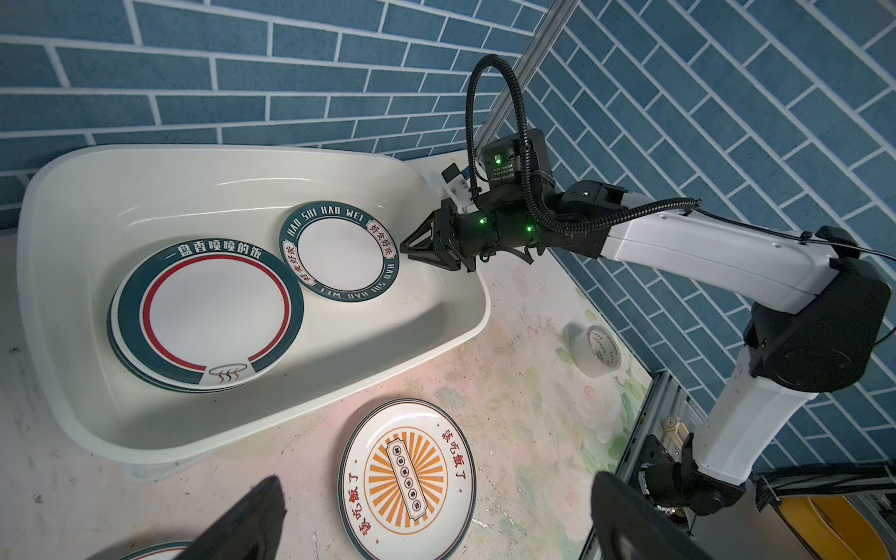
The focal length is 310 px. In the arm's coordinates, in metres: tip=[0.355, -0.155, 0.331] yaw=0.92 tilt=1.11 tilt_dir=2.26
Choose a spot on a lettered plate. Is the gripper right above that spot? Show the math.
Lettered plate: at (206, 308)
Going straight down, the gripper lands at: (304, 520)
Gap right in the picture ≈ -0.153 m
Gap up in the picture ≈ 0.193 m
Picture right, in the arm's axes = (cos(yaw), sin(yaw)) = (cos(0.92), sin(0.92)) = (0.606, 0.796)
Picture up, in the arm's axes = (-sin(yaw), cos(yaw)) = (-0.796, 0.606)
Move = gap right × picture right + gap up × picture up = -0.153 × (0.606, 0.796) + 0.193 × (-0.796, 0.606) = (-0.246, -0.005) m
Goal = tip + move = (0.355, -0.155) + (-0.246, -0.005) = (0.109, -0.160) m
Length of the move = √((-0.246)² + (-0.005)²) = 0.246 m
Lined up (within 0.02 m)? 0.246 ≥ 0.02, so no
